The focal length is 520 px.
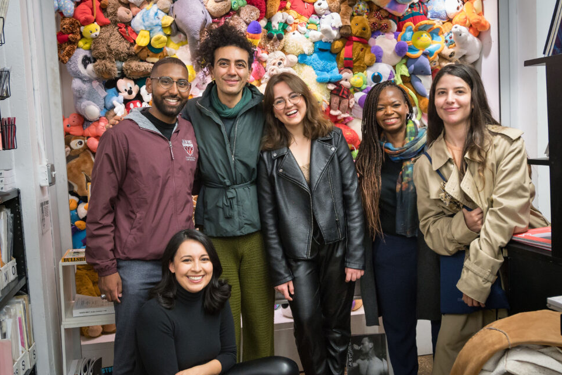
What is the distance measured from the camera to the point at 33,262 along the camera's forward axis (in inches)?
83.7

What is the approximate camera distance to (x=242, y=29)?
122 inches

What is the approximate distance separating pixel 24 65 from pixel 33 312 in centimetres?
101

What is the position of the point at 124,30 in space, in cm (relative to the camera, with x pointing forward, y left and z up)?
(294, 89, 89)

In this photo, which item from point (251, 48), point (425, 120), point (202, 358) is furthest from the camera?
point (425, 120)

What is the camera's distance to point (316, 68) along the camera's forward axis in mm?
3261

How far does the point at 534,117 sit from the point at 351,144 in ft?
3.87

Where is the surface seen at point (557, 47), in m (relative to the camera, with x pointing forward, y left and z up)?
(1.64, -0.87, 0.44)

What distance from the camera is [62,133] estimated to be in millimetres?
2901

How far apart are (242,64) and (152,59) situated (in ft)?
3.24

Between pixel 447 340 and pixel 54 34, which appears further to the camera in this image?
pixel 54 34

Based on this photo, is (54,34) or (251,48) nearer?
(251,48)

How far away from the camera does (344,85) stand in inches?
129

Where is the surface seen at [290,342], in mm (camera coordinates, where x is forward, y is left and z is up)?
(2984, -57, -892)

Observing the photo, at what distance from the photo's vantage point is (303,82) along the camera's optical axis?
7.39 feet

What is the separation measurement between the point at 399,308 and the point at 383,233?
0.34 m

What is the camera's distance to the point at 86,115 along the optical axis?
9.58 feet

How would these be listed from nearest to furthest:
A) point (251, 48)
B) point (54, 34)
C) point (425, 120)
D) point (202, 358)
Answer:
point (202, 358)
point (251, 48)
point (54, 34)
point (425, 120)

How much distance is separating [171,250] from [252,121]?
0.68 metres

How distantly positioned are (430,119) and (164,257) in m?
1.20

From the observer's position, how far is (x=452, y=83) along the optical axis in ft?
6.49

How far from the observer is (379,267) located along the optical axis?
2.32 meters

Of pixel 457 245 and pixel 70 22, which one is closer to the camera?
pixel 457 245
